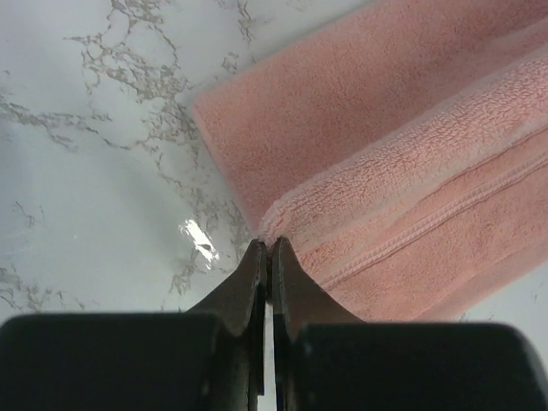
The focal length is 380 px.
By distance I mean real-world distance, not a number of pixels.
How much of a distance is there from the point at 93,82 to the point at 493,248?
287mm

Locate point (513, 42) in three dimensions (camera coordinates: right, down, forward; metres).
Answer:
(0.156, -0.106, 0.241)

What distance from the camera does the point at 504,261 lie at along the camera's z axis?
25.9 cm

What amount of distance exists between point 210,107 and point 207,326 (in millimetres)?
216

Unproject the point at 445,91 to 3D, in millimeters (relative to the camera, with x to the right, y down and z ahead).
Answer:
(110, -73, 237)

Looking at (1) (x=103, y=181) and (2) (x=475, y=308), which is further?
(2) (x=475, y=308)

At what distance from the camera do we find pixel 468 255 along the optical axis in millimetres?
256

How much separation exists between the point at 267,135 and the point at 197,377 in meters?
0.209

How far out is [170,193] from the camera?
24.5 centimetres

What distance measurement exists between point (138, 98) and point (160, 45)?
0.036 meters

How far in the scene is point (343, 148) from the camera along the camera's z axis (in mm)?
236

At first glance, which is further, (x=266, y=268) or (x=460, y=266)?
(x=460, y=266)

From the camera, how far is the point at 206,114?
0.778 ft

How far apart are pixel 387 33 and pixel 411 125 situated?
0.358 feet

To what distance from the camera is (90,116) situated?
235 mm

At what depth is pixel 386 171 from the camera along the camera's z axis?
0.514ft

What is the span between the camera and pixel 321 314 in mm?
78

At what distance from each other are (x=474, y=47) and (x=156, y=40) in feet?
0.673

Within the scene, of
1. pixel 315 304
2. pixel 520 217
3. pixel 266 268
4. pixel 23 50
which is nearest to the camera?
pixel 315 304

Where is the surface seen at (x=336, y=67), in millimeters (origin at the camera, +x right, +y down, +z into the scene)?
(40, -89, 239)

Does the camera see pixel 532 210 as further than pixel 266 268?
Yes

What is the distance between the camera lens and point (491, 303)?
0.276 m

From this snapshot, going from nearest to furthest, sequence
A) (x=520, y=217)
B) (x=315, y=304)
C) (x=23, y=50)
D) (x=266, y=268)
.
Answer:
1. (x=315, y=304)
2. (x=266, y=268)
3. (x=23, y=50)
4. (x=520, y=217)
